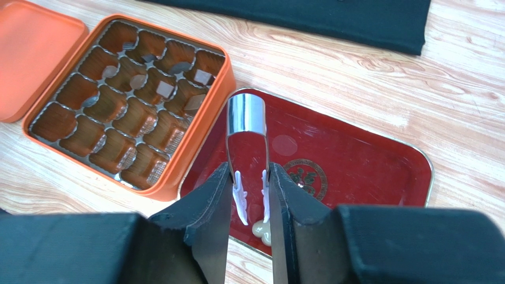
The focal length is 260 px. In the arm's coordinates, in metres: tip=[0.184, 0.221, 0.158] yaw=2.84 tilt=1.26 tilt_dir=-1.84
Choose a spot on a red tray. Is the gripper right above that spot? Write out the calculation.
Red tray: at (355, 167)
Where the gripper would land: (261, 204)
Offset right in the image ≈ 0.106 m
Offset up in the image ≈ 0.039 m
Image right, in the arm's axes = (cos(yaw), sin(yaw)) = (cos(2.84), sin(2.84)) = (-0.955, 0.297)
Image up, in the arm's axes = (-sin(yaw), cos(yaw)) = (-0.297, -0.955)
Move = offset right * image right + offset up * image up = 0.106 * (-0.955, 0.297) + 0.039 * (-0.297, -0.955) = (-0.113, -0.006) m
New position = tip + move = (0.184, 0.221) + (-0.113, -0.006) = (0.071, 0.215) m
Distance to move = sqrt((-0.113)^2 + (-0.006)^2) = 0.113 m
Lined up (within 0.02 m)? 0.113 >= 0.02, so no
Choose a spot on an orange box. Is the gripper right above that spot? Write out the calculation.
Orange box: at (83, 119)
Where the gripper would land: (261, 204)
Offset right in the image ≈ -0.199 m
Offset up in the image ≈ 0.090 m
Image right, in the arm's axes = (cos(yaw), sin(yaw)) = (cos(2.84), sin(2.84)) = (-0.955, 0.297)
Image up, in the arm's axes = (-sin(yaw), cos(yaw)) = (-0.297, -0.955)
Move = offset right * image right + offset up * image up = -0.199 * (-0.955, 0.297) + 0.090 * (-0.297, -0.955) = (0.163, -0.145) m
New position = tip + move = (0.184, 0.221) + (0.163, -0.145) = (0.347, 0.076) m
Distance to move = sqrt(0.163^2 + (-0.145)^2) = 0.218 m
Lined up (within 0.02 m)? 0.218 >= 0.02, so no
